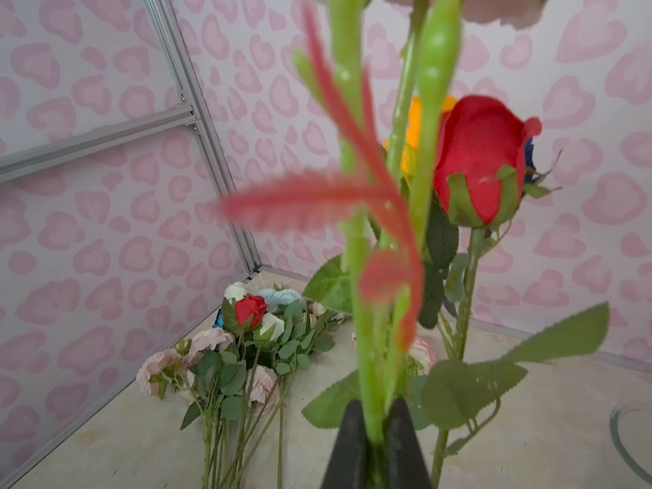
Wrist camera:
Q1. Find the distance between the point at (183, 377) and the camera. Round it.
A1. The point at (183, 377) sits 0.61m from the camera.

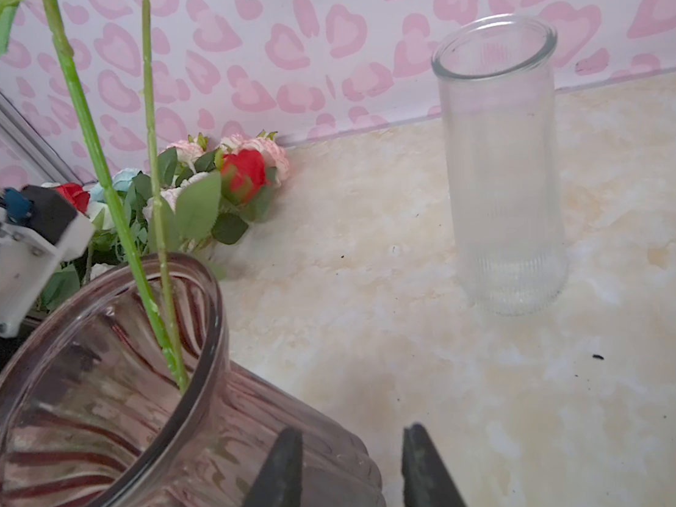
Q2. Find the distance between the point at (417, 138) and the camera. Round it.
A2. The point at (417, 138) sits 0.52m from the camera.

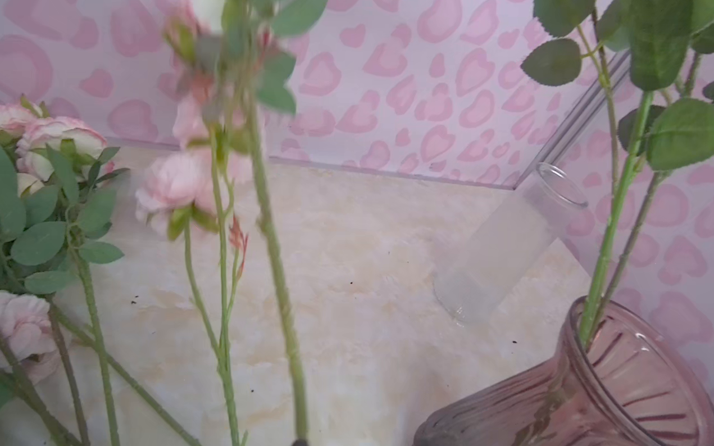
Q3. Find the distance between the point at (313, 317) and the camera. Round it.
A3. The point at (313, 317) sits 0.42m from the camera.

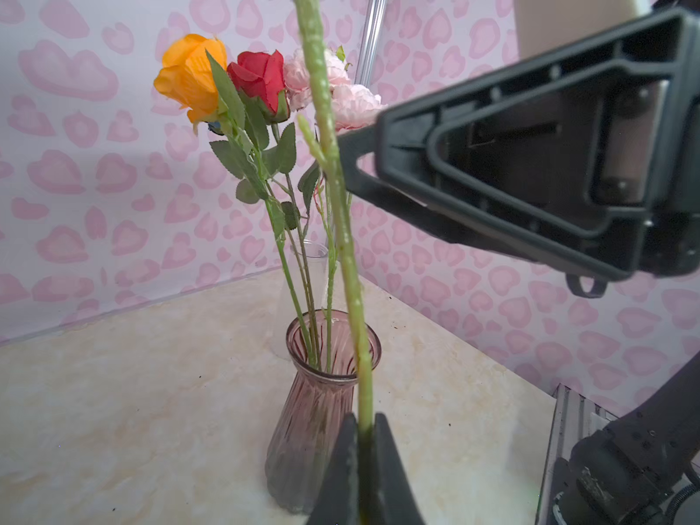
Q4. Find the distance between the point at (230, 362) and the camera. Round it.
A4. The point at (230, 362) sits 0.52m from the camera.

